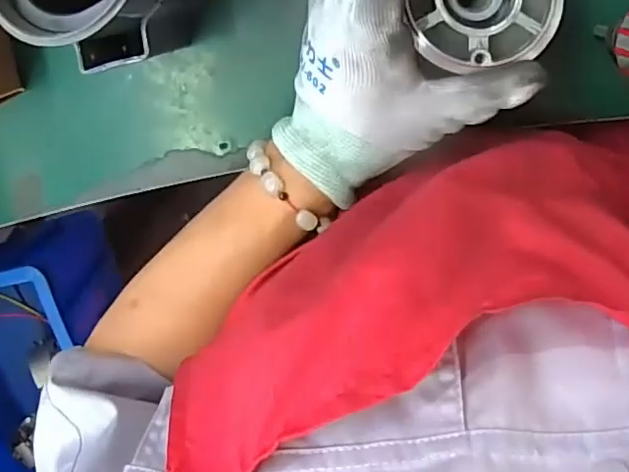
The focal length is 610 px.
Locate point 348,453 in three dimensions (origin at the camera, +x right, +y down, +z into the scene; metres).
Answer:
(0.010, 0.069, 0.185)

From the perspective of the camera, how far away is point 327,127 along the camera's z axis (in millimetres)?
284

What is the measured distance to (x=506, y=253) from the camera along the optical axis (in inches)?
8.89

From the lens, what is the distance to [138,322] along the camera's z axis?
0.316m

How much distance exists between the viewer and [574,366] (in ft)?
0.615

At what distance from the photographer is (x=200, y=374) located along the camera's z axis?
0.237 metres

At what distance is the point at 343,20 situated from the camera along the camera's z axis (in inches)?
9.99

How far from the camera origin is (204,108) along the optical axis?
380 millimetres

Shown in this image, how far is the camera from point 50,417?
29.8cm

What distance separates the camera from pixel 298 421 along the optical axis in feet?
0.607
